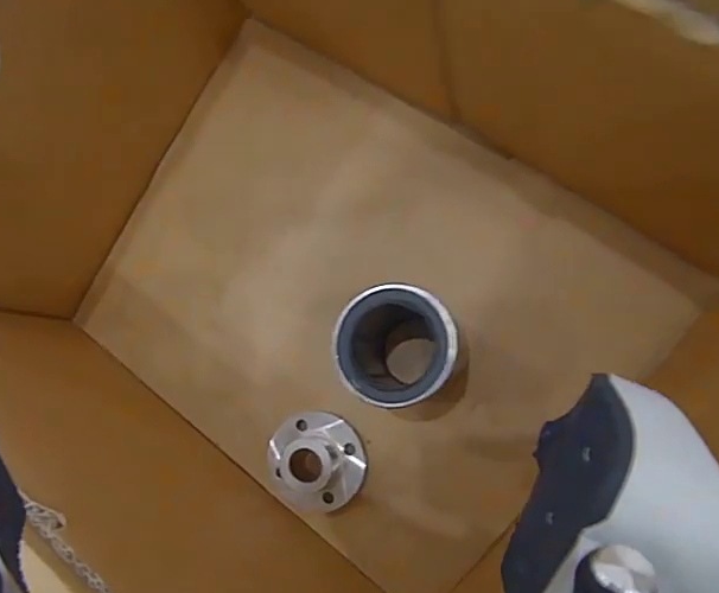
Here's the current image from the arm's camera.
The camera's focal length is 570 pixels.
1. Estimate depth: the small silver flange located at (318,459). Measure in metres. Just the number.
0.299
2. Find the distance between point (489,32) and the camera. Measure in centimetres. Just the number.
19.4
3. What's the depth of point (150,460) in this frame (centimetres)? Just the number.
26.1
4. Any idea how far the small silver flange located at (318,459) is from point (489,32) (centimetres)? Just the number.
21.0
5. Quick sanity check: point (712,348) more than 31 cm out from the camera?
no
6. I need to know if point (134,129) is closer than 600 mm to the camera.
yes
